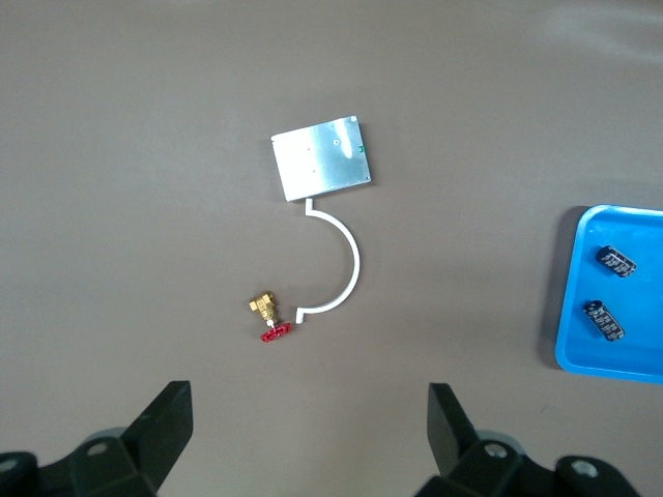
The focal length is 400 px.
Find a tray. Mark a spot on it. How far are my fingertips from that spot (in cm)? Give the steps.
Where the fingertips would meet: at (309, 404), depth ≈ 16.4 cm
Tray: at (627, 228), depth ≈ 61.9 cm
Ahead = object depth - fingertip depth = 61.9 - 16.4 = 45.5 cm
Right of the fingertips ≈ 46.6 cm
Down from the fingertips ≈ -10.1 cm
Total distance = √(ahead² + right² + down²) = √(45.5² + 46.6² + (-10.1)²) = 65.9 cm
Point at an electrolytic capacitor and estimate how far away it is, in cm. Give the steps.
Pixel: (595, 310)
Edges: (589, 303), (619, 339)
Apparent span = √((619 - 589)² + (339 - 303)²) = 47 px
Physical span ≈ 7.0 cm
Depth = focal length × physical span / apparent span = 400 × 7.0 / 47 = 59.6 cm
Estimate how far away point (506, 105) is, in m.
0.610
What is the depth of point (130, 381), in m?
0.684
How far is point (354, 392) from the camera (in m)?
0.668
